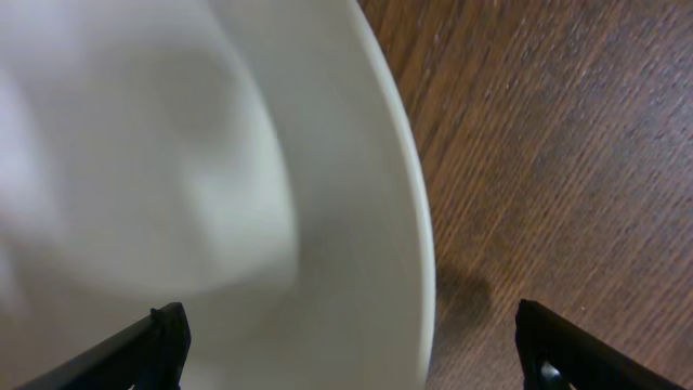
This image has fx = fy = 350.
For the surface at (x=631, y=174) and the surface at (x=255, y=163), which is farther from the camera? the surface at (x=255, y=163)
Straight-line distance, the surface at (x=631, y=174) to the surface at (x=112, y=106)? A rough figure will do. about 165mm
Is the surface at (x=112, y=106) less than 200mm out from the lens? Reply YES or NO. YES
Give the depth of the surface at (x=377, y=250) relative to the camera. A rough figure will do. about 110mm
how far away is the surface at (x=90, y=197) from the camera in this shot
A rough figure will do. about 139mm
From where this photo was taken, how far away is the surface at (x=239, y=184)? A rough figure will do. about 120mm
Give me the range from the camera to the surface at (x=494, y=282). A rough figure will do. about 106mm
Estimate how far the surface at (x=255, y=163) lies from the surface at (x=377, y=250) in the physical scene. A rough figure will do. about 49mm
